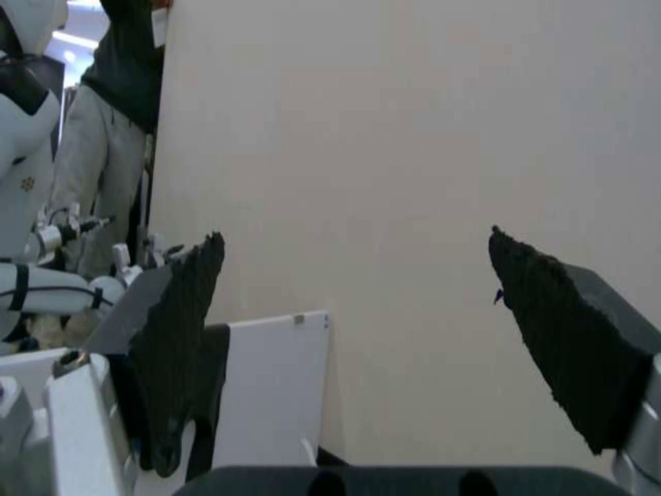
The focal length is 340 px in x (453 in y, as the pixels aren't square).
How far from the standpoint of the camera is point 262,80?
132.5 cm

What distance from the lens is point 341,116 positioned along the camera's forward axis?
1.112 m

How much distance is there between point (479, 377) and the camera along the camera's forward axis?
33.78 inches

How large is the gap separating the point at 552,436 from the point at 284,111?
1103 mm

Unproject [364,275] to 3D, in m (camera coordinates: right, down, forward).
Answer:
(0.107, 0.061, 1.049)

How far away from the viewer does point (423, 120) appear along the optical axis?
0.958m

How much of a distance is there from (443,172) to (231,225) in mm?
874

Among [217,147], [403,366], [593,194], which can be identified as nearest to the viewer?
[593,194]

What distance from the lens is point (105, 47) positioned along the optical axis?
5.561ft

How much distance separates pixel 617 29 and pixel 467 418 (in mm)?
756

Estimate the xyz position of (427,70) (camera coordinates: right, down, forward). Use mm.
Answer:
(279, -386, 953)

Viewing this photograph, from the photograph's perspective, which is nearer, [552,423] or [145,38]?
[552,423]

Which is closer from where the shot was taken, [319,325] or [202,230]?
[319,325]

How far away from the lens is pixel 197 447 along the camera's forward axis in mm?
684

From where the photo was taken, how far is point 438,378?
915 millimetres

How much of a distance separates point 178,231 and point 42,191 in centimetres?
76.9

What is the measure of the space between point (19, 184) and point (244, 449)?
0.711 metres

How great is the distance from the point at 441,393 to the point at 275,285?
25.30 inches

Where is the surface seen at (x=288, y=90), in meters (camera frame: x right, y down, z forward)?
(-0.156, -0.447, 1.247)

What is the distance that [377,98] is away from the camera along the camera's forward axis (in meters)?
1.039

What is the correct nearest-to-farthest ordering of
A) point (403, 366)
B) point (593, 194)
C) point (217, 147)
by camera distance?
point (593, 194), point (403, 366), point (217, 147)

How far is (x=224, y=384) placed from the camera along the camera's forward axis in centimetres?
76.1

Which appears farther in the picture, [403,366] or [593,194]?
[403,366]
